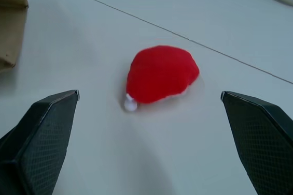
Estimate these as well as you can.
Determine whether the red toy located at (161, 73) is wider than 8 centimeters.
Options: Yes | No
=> No
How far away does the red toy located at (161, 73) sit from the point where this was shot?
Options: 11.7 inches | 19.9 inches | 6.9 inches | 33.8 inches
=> 6.9 inches
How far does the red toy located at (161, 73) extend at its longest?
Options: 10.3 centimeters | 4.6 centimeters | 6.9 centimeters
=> 6.9 centimeters
